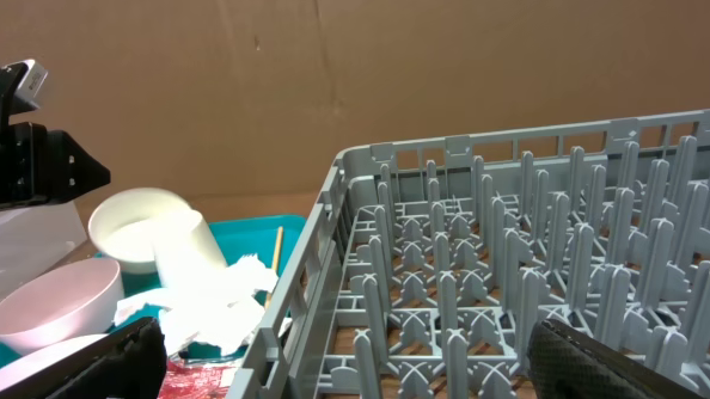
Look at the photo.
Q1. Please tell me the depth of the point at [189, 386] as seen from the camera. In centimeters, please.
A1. Close to 29.0cm.

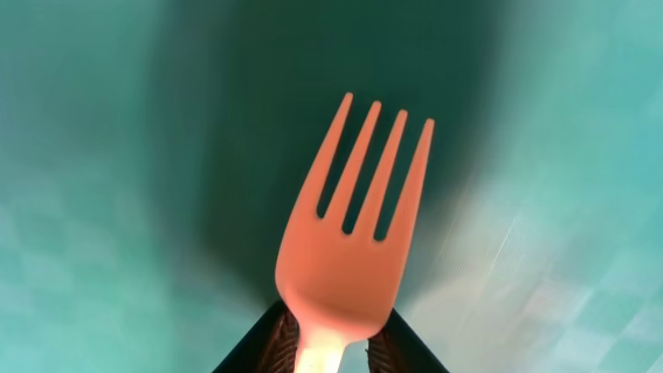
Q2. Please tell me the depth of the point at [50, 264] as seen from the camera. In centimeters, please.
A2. Close to 9.8cm.

